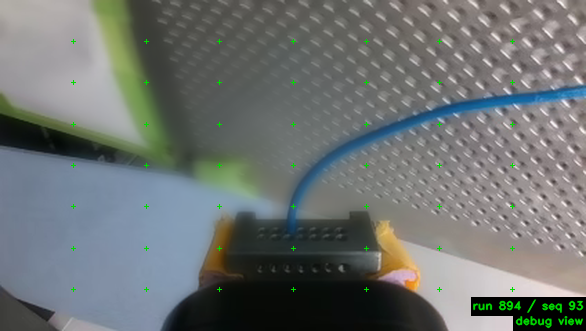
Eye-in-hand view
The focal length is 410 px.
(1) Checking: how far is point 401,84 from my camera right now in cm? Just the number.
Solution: 34.1
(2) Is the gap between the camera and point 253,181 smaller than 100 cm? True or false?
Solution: True.
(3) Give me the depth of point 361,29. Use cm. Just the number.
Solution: 31.9
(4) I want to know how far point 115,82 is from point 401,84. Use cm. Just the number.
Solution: 32.4
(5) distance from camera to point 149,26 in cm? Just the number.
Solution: 39.6
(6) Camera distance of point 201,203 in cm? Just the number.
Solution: 59.4
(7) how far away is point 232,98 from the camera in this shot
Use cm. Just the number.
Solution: 42.6
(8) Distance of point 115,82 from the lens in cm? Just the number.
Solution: 47.8
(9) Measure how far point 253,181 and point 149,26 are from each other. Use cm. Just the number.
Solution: 21.1
